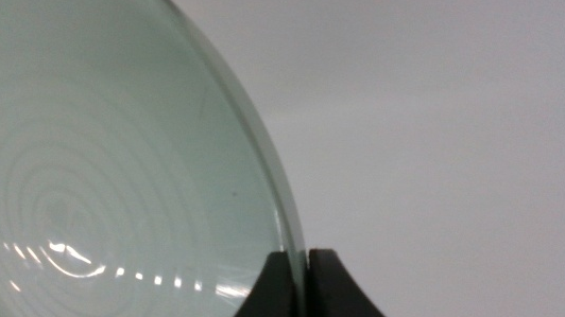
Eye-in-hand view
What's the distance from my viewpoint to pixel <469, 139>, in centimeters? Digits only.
25.0
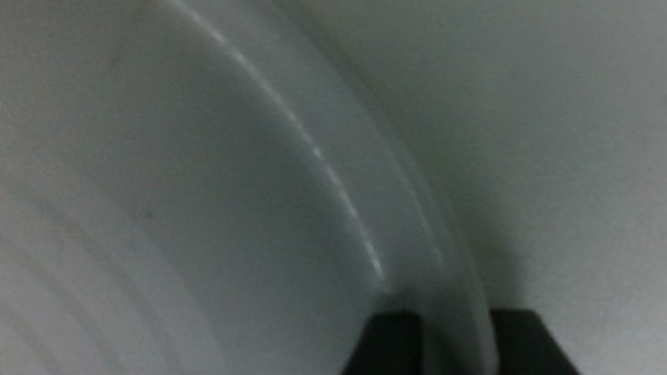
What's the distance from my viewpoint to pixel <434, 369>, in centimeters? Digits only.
11.9
